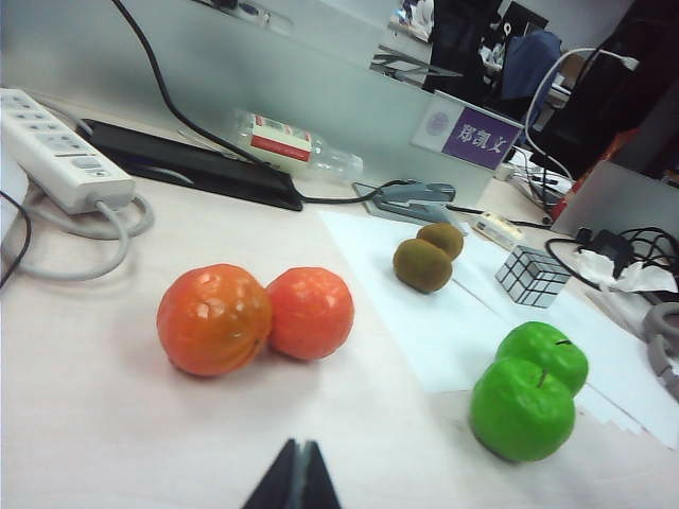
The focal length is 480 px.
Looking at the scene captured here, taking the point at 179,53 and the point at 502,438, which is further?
the point at 179,53

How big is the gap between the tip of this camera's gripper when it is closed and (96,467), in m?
0.232

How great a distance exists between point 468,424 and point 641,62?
0.931 meters

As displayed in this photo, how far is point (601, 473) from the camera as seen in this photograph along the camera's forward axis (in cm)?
43.2

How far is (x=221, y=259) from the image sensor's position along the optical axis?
46.9 cm

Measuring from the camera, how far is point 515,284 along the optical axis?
650mm

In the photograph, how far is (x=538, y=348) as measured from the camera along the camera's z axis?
43.8cm

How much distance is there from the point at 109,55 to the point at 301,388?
477 millimetres

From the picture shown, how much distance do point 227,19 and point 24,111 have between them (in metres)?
0.256

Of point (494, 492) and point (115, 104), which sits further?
point (115, 104)

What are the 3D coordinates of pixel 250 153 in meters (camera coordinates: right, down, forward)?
(-0.128, -0.135, 0.632)

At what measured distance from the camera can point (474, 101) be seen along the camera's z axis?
2244mm

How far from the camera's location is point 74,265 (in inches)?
15.19

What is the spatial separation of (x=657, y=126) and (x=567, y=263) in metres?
0.402

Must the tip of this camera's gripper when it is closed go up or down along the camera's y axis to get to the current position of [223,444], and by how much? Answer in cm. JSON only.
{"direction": "down", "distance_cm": 8.4}

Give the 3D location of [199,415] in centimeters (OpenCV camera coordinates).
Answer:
(-9.9, 10.6, 32.1)

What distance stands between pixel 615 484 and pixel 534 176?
2.812 feet

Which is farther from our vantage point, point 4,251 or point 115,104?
point 115,104

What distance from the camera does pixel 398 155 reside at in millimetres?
772

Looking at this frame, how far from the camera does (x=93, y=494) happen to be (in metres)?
0.257

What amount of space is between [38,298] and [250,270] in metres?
0.179

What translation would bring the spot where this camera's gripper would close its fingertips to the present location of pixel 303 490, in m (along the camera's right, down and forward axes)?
(0.002, 0.001, -0.014)

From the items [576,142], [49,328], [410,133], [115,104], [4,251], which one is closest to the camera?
[49,328]

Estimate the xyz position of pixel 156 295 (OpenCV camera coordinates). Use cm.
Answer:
(-15.7, 3.2, 39.5)

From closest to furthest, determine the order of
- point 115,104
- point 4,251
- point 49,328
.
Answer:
point 49,328
point 4,251
point 115,104

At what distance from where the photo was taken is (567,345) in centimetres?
45.1

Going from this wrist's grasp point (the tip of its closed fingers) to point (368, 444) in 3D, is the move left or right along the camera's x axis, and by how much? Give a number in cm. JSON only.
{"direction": "right", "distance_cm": 2.4}
